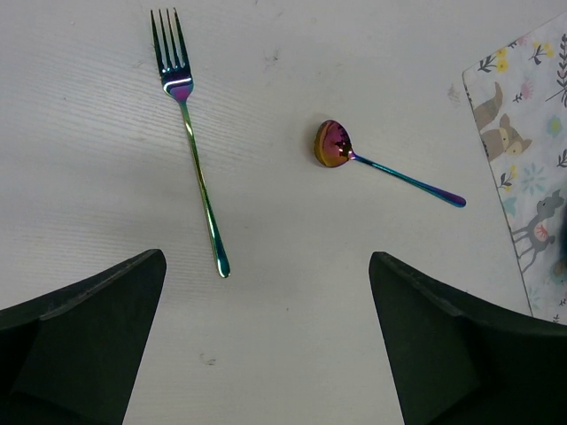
If the gripper must move away from the iridescent spoon at pixel (333, 150), should it shift right or left in this view? left
As the camera sees it, on which side, right or left, is the iridescent spoon at pixel (333, 150) free to be touched without a sideways swipe also catching the fork at pixel (175, 75)? right
Moving sideways, through which edge could the cloth at pixel (516, 88) leave the frame only after the longer trip: right or left? left
